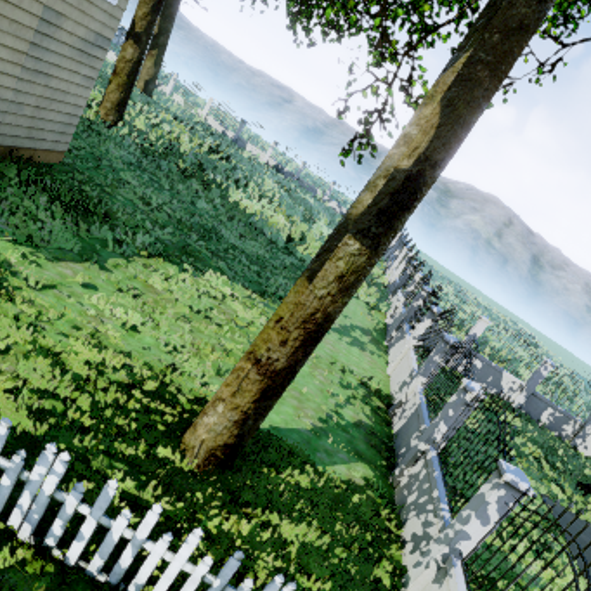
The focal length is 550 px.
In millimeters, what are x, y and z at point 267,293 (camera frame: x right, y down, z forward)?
(-755, 70, 16229)

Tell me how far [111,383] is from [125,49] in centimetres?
1909

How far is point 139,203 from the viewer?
16872 millimetres

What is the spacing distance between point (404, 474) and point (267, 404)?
4368 millimetres

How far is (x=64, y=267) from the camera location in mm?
10391

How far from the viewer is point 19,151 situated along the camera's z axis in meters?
14.1

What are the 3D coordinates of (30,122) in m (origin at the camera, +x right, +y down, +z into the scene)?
(-5.99, -3.78, 13.89)

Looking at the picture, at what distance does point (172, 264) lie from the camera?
13.9 metres

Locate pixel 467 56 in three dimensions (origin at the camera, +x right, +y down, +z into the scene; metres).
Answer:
(1.75, -2.34, 5.95)

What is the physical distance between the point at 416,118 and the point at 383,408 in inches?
340

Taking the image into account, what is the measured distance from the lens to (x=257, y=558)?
6002 millimetres

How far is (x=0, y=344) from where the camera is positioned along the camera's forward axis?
723 centimetres

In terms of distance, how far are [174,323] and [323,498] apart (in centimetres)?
462

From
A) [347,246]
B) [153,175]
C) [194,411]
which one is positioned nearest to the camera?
[347,246]

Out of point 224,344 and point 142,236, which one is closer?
point 224,344

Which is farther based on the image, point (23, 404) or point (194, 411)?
point (194, 411)

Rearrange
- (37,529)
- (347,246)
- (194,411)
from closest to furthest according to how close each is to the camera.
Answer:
(37,529)
(347,246)
(194,411)

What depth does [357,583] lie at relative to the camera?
6.51m

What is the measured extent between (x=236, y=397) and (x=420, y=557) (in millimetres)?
3566

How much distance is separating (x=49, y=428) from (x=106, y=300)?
4.09 metres

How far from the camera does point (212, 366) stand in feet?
32.9

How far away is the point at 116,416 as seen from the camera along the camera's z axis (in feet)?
23.1

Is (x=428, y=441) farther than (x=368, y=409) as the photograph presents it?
No
